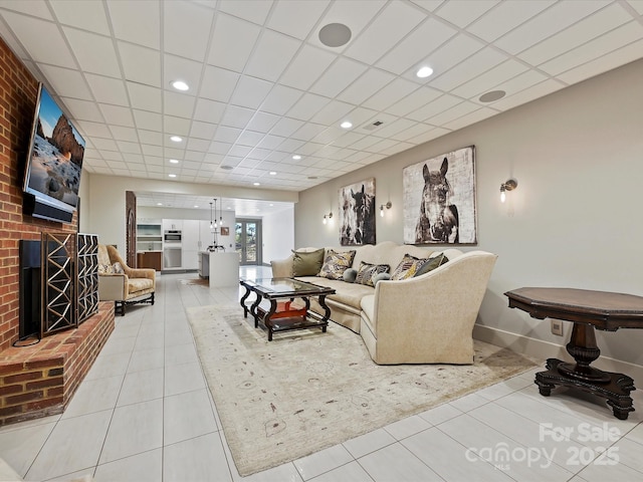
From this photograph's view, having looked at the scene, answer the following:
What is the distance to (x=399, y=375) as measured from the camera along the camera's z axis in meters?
2.47

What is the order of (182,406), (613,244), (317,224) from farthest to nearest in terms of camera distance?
(317,224), (613,244), (182,406)

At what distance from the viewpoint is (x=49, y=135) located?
2502 millimetres

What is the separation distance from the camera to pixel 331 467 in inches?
57.4

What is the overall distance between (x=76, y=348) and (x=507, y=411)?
3195 mm

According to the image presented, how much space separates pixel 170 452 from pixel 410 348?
77.9 inches

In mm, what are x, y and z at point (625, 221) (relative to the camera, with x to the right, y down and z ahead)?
(2520, -162, 2389)

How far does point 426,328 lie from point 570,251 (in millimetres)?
1557

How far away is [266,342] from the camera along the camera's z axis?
3266 mm

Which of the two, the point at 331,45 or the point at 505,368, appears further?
the point at 505,368

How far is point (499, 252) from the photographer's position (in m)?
3.31

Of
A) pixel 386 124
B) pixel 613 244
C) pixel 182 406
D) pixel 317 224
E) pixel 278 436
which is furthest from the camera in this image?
pixel 317 224

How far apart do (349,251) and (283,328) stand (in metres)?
2.33

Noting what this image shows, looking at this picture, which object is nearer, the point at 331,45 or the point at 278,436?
the point at 278,436

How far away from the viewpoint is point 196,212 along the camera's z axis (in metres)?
11.3

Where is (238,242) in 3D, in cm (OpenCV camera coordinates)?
(-422, 8, 1468)

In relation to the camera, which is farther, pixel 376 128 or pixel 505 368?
pixel 376 128

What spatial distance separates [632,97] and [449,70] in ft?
4.87

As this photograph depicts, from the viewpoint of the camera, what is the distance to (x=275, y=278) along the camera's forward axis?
16.2ft

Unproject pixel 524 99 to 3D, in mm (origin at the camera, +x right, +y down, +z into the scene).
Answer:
(2100, -1457, 2975)

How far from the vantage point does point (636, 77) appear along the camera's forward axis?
7.65ft

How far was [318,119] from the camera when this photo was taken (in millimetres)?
3426

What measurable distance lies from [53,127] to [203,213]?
9134mm
